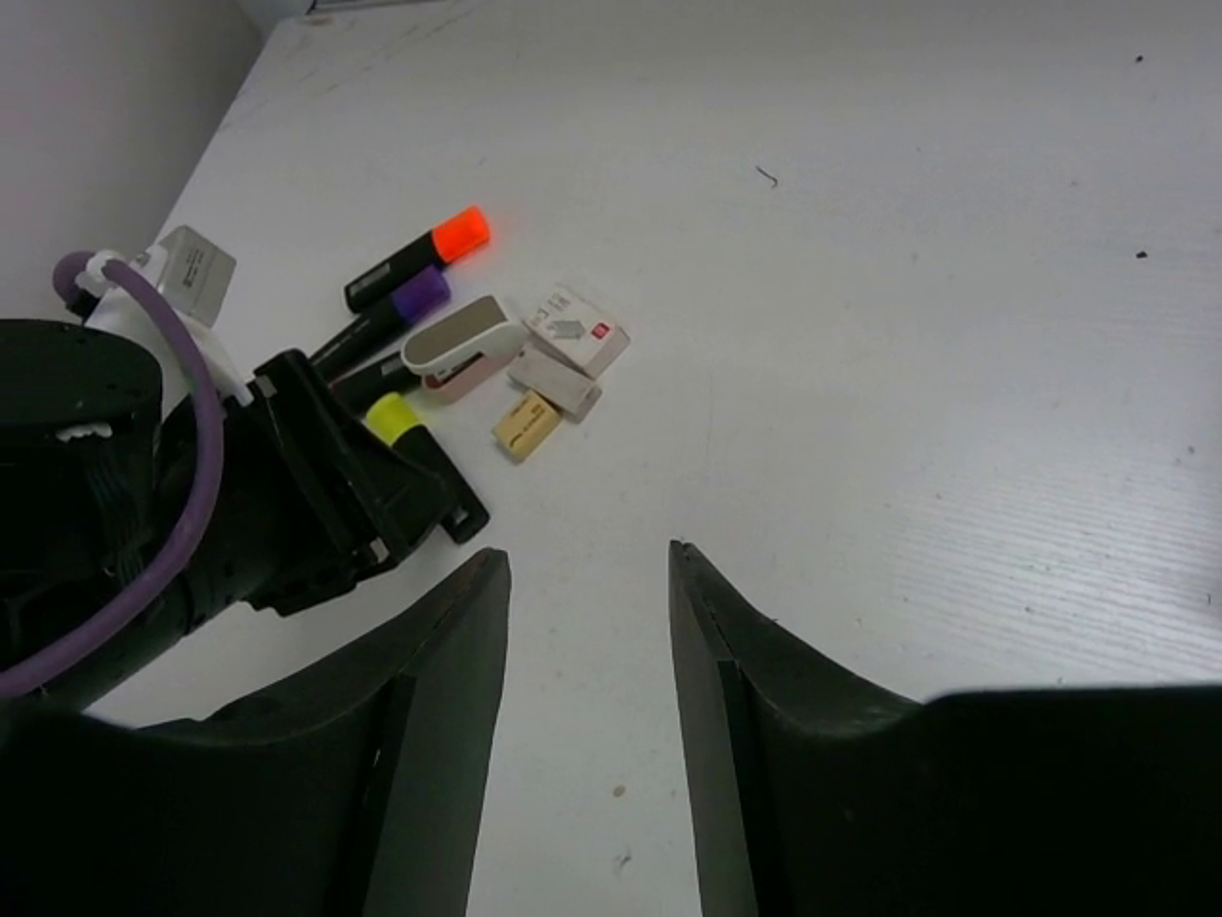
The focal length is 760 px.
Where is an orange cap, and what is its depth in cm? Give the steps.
Position in the image: (464, 230)
Opposite edges: (436, 250), (486, 219)
Span in pixels = √((486 - 436)² + (250 - 219)²) = 59 px
Real span ≈ 3.7 cm
Distance = focal length × real span / span in pixels = 760 × 3.7 / 59 = 47.7 cm
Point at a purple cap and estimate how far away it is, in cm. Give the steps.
Position in the image: (426, 291)
Opposite edges: (397, 312), (444, 279)
Span in pixels = √((444 - 397)² + (312 - 279)²) = 57 px
Real span ≈ 3.5 cm
Distance = focal length × real span / span in pixels = 760 × 3.5 / 57 = 46.7 cm
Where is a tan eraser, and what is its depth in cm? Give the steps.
Position in the image: (527, 425)
Opposite edges: (504, 447), (548, 403)
Span in pixels = √((548 - 504)² + (447 - 403)²) = 62 px
Real span ≈ 3.2 cm
Distance = focal length × real span / span in pixels = 760 × 3.2 / 62 = 39.2 cm
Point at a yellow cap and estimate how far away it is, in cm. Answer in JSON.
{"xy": [388, 419], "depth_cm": 43.2}
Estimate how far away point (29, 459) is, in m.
0.182
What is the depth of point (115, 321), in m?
0.232
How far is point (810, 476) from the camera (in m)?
0.347
